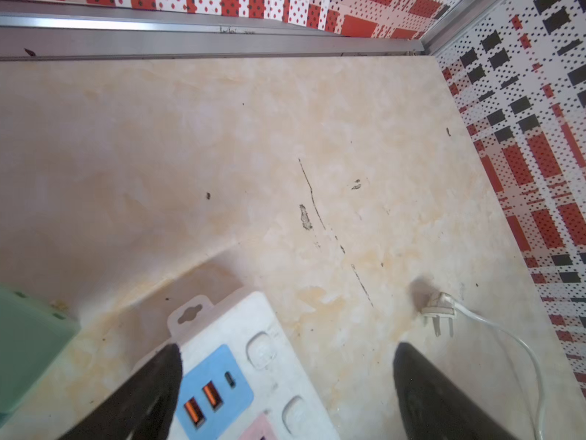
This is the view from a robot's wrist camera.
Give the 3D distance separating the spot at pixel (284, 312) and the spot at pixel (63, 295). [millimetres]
133 millimetres.
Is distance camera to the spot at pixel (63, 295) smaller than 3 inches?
No.
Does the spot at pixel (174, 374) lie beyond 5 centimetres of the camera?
Yes.
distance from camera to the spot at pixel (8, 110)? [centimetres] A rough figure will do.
13 centimetres.
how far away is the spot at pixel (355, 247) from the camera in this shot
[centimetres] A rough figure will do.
24 centimetres.
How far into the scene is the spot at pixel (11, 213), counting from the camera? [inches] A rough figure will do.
5 inches.
